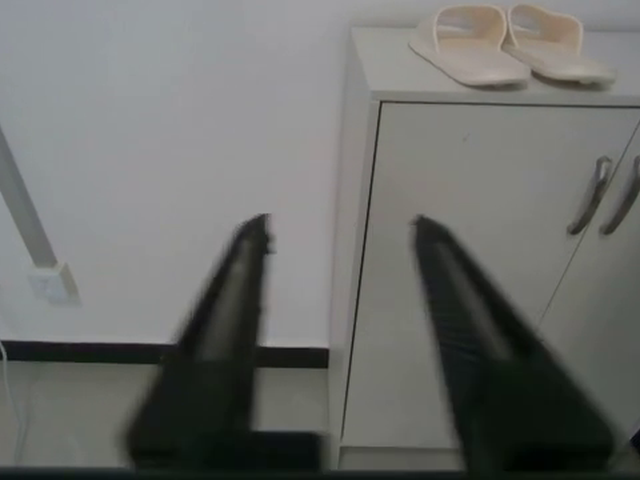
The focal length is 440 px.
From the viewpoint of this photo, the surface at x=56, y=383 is 88.7cm away.
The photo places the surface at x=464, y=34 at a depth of 44.2cm.
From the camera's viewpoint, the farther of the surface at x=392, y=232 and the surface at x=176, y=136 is the surface at x=176, y=136.
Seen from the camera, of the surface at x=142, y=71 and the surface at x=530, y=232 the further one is the surface at x=142, y=71.
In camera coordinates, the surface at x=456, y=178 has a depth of 41.2cm.
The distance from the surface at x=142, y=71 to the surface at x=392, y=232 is 42.7cm.
